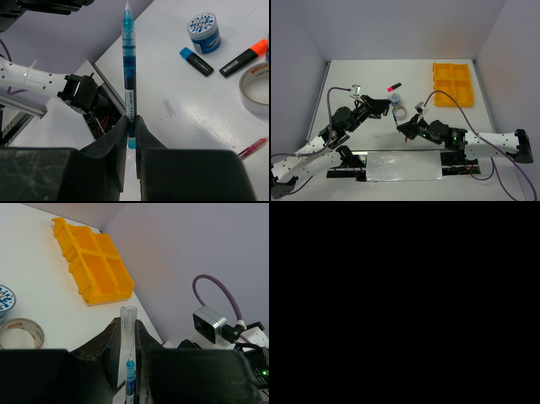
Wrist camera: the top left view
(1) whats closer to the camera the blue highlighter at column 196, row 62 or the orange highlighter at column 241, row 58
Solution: the orange highlighter
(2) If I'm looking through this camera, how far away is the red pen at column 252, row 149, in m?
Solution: 0.276 m
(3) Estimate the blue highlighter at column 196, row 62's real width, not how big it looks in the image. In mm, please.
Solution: 28 mm
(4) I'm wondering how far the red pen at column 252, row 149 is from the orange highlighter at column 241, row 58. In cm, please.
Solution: 18.3 cm
